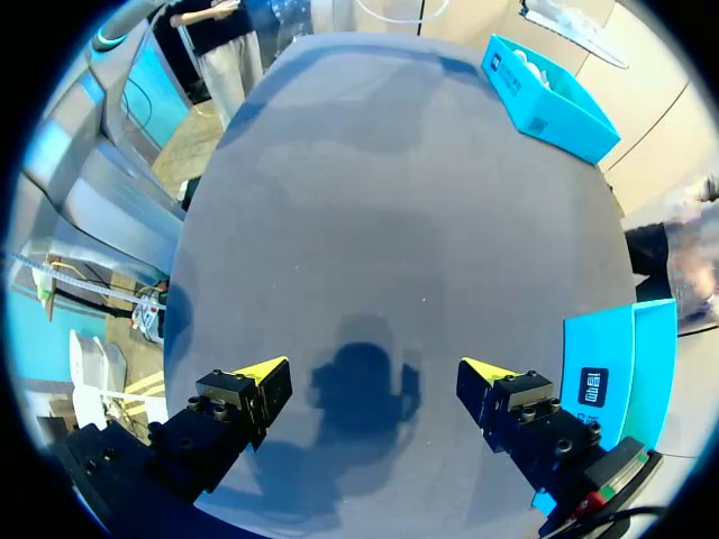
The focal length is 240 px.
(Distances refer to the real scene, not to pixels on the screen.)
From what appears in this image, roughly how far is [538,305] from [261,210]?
44.0cm

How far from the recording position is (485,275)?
0.300m

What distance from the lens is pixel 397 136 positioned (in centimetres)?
35.7

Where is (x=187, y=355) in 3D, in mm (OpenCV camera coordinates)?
(-283, 119, 257)

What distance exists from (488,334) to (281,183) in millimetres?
372

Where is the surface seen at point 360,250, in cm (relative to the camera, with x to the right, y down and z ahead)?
(-2.0, -3.3, 30.4)

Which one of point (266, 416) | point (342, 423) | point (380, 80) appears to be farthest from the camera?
point (380, 80)

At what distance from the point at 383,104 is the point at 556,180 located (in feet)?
1.278

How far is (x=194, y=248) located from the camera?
29.8 cm

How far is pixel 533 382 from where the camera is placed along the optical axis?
0.062 m

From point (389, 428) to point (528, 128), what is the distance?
62.3cm

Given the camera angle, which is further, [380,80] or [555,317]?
[380,80]

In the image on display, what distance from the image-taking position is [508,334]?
281 millimetres

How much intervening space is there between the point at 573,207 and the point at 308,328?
0.533m

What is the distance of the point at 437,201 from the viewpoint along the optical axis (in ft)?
1.069

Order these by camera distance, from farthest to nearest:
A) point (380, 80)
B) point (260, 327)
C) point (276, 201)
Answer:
1. point (380, 80)
2. point (276, 201)
3. point (260, 327)

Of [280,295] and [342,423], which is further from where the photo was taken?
[280,295]

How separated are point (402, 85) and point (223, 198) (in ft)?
1.462

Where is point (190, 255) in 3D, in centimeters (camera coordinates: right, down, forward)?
(-29.8, -3.4, 29.5)

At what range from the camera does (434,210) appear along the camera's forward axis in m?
0.322

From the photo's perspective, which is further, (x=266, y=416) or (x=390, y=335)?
(x=390, y=335)

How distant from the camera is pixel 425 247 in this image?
1.008 feet

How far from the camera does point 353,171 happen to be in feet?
1.100
